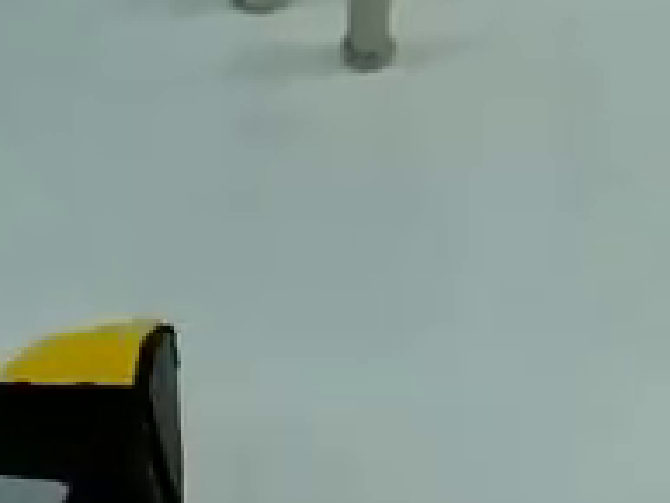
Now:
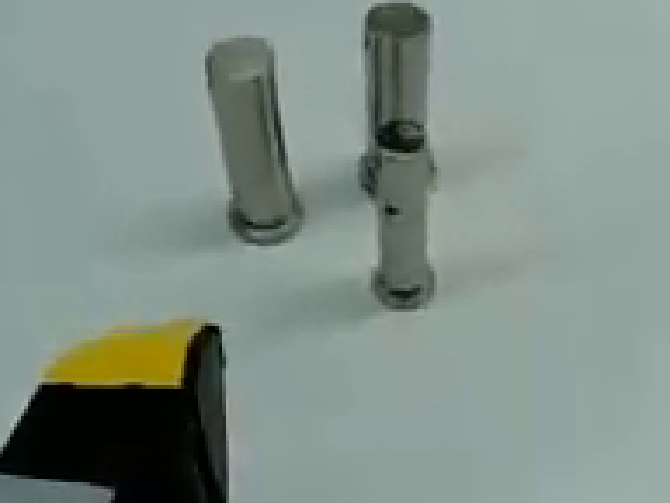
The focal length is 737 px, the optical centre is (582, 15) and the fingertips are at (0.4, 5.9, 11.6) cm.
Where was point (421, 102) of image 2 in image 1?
out of view
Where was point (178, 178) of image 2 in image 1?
out of view
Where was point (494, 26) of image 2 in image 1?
out of view
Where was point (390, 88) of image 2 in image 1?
out of view
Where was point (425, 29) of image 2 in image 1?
out of view
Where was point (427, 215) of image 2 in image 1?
out of view
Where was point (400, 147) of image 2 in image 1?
out of view
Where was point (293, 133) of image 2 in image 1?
out of view
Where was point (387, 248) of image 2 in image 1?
[354, 14]
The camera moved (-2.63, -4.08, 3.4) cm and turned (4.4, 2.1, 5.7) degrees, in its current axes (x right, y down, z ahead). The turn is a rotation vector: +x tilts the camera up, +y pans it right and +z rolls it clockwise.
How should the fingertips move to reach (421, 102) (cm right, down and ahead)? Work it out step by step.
Same point in image 1: out of view, so can't triangulate
Estimated depth ≈ 22.0 cm
Right of the camera = (x - centre x) × depth / focal length = (421 - 582) × 22.0 / 737 = -4.8 cm
Down from the camera = (y - centre y) × depth / focal length = (102 - 15) × 22.0 / 737 = 2.6 cm
From the fingertips = (right, down, depth) - fingertips = (-4.8, 2.6, 22.0) - (0.4, 5.9, 11.6) = (-5.2, -3.3, 10.4) cm
Between the fingers? no
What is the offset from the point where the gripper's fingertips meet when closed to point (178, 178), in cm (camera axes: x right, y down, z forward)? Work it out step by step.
Same point in image 1: out of view, so can't triangulate
Estimated depth ≈ 21.8 cm
Right of the camera ≈ -13.6 cm
Down from the camera ≈ 5.5 cm
From the fingertips = (right, down, depth) - fingertips = (-13.6, 5.5, 21.8) - (0.4, 5.9, 11.6) = (-14.0, -0.4, 10.2) cm
Between the fingers? no
